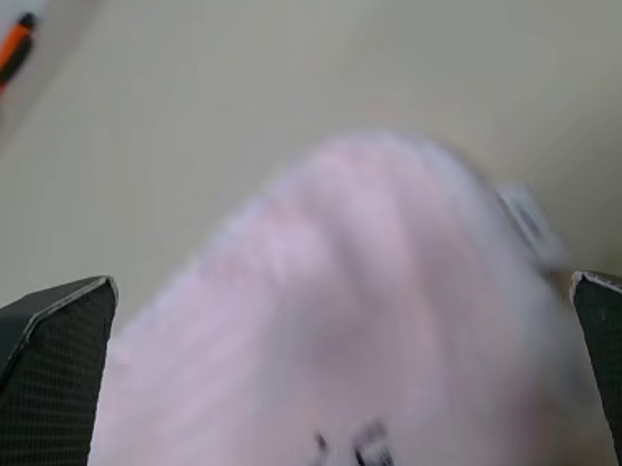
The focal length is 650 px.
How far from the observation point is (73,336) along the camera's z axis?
0.267 ft

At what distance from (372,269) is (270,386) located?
0.042 m

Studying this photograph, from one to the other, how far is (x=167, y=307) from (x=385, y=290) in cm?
9.2

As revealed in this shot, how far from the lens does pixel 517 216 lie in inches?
5.36

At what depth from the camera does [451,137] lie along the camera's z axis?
0.158m

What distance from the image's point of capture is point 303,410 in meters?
0.156

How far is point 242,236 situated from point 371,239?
0.168ft

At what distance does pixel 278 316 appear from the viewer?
6.84 inches

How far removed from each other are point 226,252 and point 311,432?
70mm

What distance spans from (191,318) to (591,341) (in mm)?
133

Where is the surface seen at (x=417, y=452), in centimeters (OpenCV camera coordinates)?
(2.1, 4.3, 12.8)

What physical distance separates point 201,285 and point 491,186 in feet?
0.324

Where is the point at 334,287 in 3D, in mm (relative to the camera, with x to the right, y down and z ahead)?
(6, 13, 161)

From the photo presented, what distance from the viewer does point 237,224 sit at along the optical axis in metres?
0.202

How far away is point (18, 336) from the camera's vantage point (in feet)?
0.226

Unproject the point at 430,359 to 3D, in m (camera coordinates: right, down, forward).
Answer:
(0.024, 0.026, 0.133)

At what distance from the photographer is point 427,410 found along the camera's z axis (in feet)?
0.425

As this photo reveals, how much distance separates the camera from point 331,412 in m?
0.147
